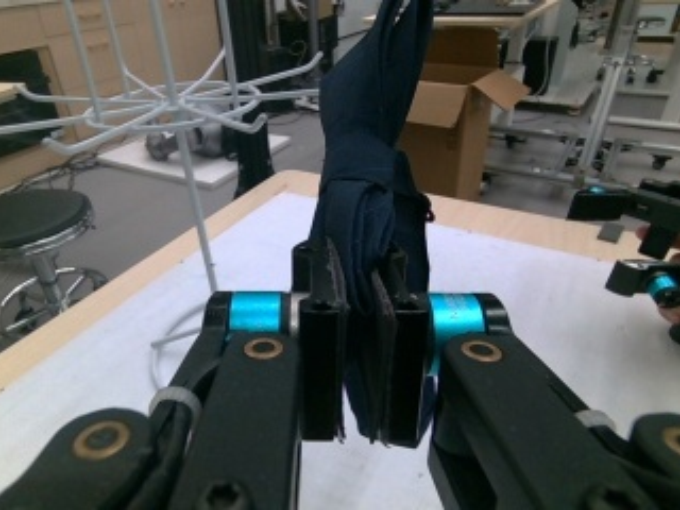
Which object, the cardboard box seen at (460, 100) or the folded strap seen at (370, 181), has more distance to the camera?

the cardboard box

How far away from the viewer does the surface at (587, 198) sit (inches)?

14.3 inches

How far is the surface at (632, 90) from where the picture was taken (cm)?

332.4 centimetres

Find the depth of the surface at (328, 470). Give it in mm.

288 millimetres

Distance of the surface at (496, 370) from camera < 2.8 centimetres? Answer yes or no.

no

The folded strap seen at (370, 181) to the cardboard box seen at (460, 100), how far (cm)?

155.1 centimetres

